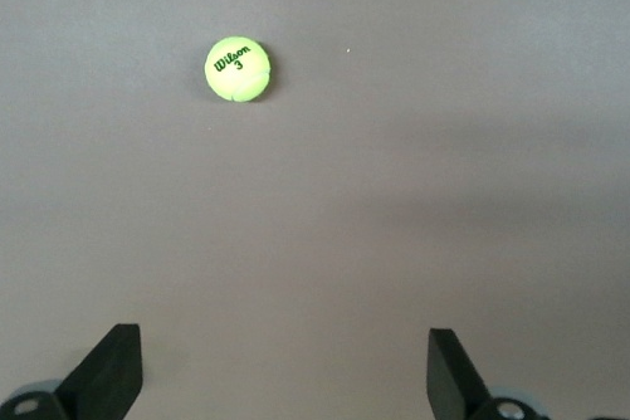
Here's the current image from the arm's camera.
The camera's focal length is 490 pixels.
The estimated depth of the ball near x=238, y=64 from the camera is 20 inches.
To grasp the ball near x=238, y=64, the gripper must open about 3 inches.
